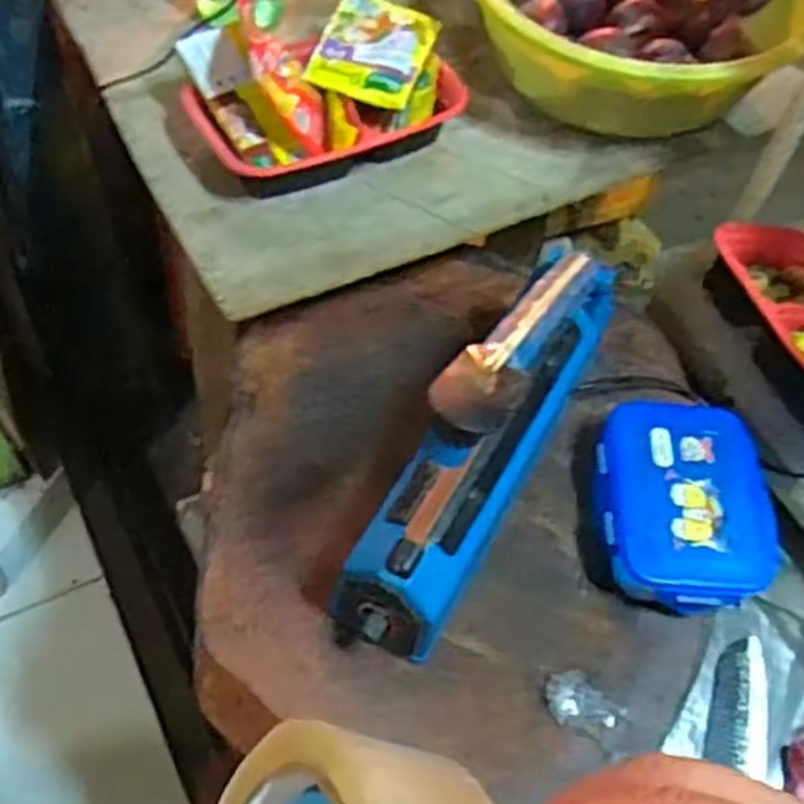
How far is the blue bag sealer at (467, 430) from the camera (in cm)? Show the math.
Edges: (578, 249), (363, 643)
True size ≈ 27.8 cm
Apparent size = sqrt((578 - 363)^2 + (643 - 249)^2) = 449 px
Focal length ≈ 900 px
Distance = focal length * true size / apparent size = 900 * 27.8 / 449 = 55.7 cm
